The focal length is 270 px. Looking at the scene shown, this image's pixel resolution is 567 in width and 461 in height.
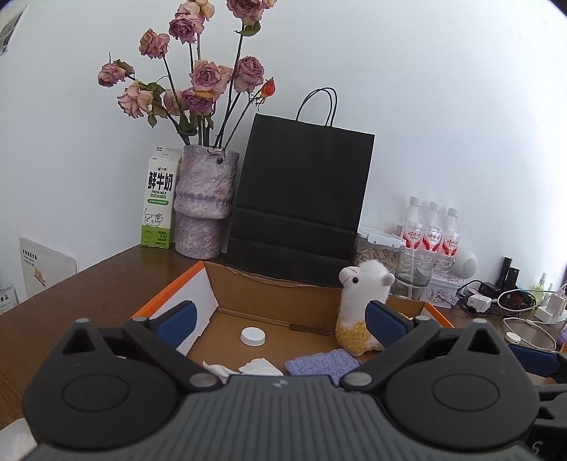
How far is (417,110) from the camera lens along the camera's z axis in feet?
1.862

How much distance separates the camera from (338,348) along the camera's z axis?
1.057 ft

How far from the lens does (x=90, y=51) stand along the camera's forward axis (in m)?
0.563

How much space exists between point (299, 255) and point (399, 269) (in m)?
0.219

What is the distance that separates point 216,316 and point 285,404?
0.316 m

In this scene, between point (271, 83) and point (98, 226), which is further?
point (98, 226)

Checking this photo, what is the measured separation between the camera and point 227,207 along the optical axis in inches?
21.98

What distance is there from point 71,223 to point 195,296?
0.725 metres

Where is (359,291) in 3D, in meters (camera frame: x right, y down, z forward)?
(0.092, 0.063, 0.296)

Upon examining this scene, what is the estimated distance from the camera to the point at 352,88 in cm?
57.0

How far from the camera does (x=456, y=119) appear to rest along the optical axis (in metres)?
0.562

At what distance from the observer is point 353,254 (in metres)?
0.542

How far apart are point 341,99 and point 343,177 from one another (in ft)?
0.767

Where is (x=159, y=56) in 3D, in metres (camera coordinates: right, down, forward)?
(-0.255, -0.380, 0.415)

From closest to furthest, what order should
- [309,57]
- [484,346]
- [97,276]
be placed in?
[484,346] → [97,276] → [309,57]

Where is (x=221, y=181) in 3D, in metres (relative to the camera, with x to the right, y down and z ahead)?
(-0.123, -0.115, 0.529)

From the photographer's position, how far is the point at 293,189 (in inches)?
20.48

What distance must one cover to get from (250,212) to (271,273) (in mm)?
131

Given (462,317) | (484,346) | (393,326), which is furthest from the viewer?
(462,317)

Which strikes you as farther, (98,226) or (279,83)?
(98,226)

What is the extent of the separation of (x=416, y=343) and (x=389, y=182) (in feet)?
1.988

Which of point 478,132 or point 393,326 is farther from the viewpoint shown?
point 478,132

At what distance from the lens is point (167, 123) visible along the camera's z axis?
61.2 cm
